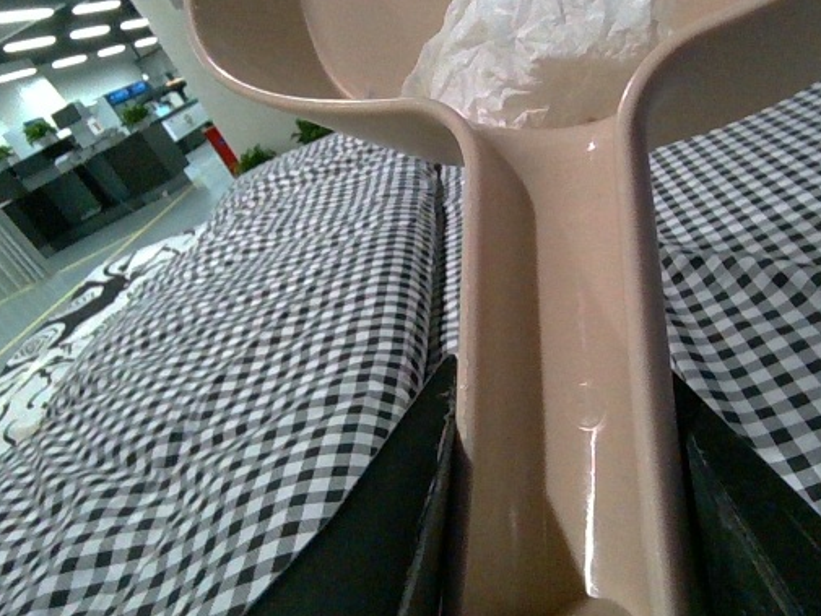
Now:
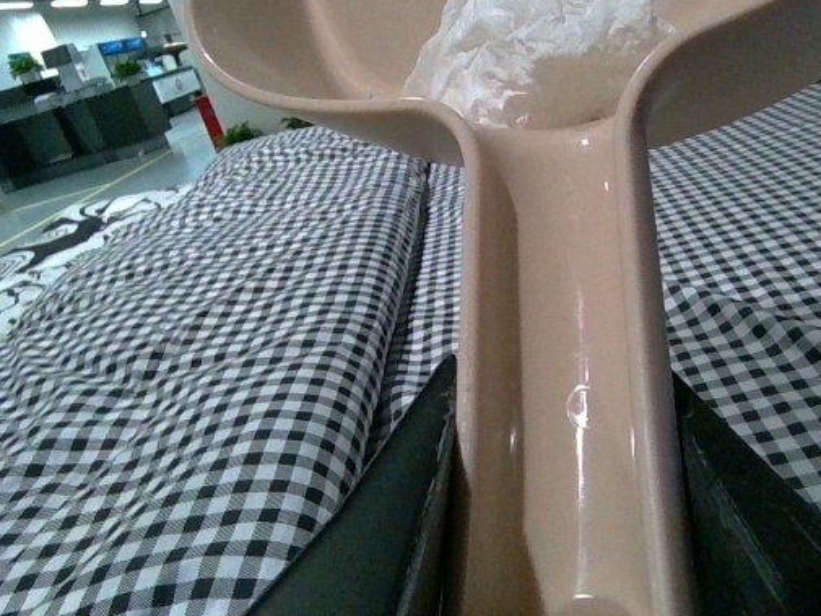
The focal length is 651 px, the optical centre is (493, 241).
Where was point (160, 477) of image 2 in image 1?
[186, 595]
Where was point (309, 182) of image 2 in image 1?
[317, 204]
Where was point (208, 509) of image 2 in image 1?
out of view
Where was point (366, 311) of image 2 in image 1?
[391, 347]
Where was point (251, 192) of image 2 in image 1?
[259, 227]
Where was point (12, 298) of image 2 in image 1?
[44, 379]
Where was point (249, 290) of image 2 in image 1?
[265, 342]
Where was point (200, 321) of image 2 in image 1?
[218, 387]
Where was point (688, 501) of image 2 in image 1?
on the gripper
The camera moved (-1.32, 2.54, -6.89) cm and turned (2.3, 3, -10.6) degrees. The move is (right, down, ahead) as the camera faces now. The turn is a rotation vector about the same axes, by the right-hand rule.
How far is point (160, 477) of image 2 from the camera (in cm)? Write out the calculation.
In image 1: (186, 595)
Lens distortion: small
Corrected for the turn = (186, 595) rotated by (-2.3, -3, 10.6) degrees = (70, 571)
Shift in y = 571 - 477 = 94 px
Pixels from centre = 571 - 241 = 330 px
Depth = (focal length × move down - pixels from centre × move ahead) / shift = (651 × 2.54 - 330 × (-6.89)) / 94 = (1653.54 - (-2273.7)) / 94 = 3927.24 / 94 = 41.8 cm
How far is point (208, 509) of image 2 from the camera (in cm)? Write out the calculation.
In image 1: out of view, so can't triangulate
Depth ≈ 36.5 cm
